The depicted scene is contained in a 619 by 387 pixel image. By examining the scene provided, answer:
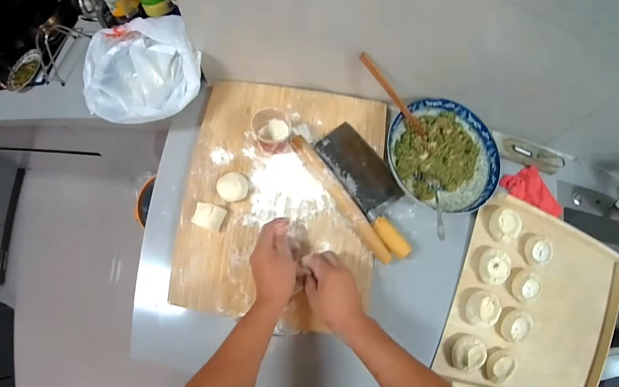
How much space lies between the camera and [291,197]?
24.03 inches

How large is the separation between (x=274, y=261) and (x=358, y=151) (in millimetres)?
266

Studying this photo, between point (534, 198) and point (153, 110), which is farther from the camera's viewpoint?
point (534, 198)

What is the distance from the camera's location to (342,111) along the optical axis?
661 mm

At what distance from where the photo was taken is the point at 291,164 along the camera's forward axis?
62.4cm

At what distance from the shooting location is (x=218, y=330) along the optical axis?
55.5 cm

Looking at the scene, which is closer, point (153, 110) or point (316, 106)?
point (153, 110)

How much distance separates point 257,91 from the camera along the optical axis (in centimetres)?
67.4

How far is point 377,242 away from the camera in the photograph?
1.885 ft

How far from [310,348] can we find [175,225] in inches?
13.42

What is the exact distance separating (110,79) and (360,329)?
0.69 m

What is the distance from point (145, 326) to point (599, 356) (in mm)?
1069

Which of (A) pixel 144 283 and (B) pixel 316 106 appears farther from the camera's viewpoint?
(B) pixel 316 106

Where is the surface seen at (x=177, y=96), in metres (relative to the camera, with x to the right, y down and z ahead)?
(-0.243, -0.181, 0.577)

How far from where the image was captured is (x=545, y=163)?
2.149 ft

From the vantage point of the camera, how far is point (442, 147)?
63.3cm

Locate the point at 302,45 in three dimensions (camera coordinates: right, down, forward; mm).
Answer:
(-17, -306, 657)

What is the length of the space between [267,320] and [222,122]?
0.39 meters

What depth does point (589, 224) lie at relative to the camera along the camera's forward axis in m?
0.95

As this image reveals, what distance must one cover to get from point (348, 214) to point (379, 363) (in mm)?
261

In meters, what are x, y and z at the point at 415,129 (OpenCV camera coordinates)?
(0.200, -0.125, 0.618)
